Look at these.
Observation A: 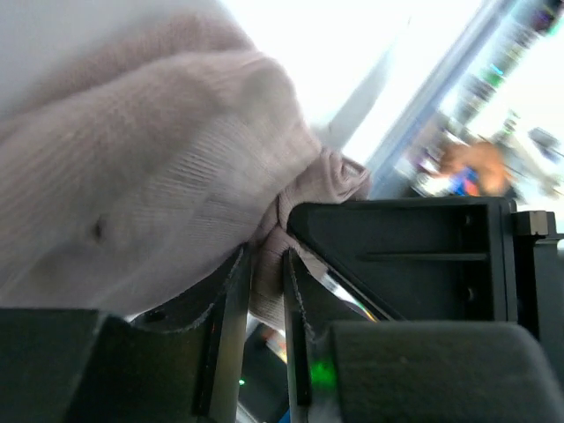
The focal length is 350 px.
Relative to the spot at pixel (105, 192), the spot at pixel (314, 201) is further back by 7.1 centimetres.
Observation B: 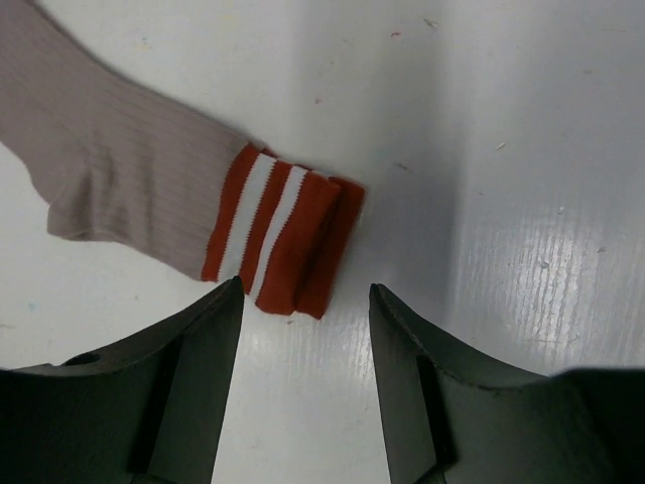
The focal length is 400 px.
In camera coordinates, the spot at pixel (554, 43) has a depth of 14.7 centimetres.
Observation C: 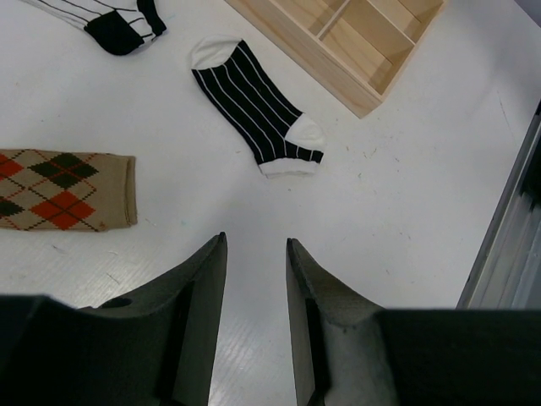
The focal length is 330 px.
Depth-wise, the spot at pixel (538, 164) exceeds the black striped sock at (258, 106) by 14.3 centimetres.
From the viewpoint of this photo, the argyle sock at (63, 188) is 31.4 centimetres away.
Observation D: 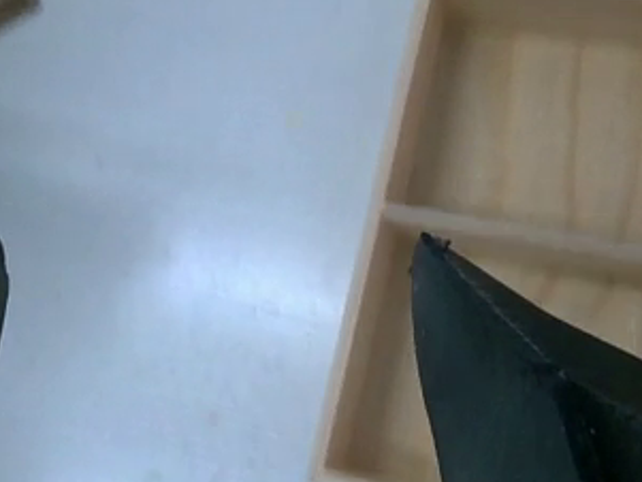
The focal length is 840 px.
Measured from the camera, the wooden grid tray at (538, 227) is 38.0 centimetres away.
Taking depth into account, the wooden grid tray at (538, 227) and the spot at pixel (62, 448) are 25.2 centimetres apart.
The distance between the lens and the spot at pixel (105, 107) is 45.6 centimetres.
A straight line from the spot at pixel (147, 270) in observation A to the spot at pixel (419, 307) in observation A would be 10.4 centimetres long.
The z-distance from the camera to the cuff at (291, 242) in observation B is 17.9 centimetres.
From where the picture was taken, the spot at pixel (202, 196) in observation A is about 10.3 centimetres away.
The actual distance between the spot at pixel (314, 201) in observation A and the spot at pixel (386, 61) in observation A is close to 8.1 centimetres.
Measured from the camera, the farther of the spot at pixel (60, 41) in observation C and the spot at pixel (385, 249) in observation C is the spot at pixel (385, 249) in observation C.
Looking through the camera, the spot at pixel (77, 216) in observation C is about 31.4 centimetres away.
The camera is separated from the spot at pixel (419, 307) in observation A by 13.8 centimetres.
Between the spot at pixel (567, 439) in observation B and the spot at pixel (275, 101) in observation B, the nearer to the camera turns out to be the spot at pixel (567, 439) in observation B.
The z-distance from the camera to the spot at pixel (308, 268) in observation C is 10.5 centimetres.
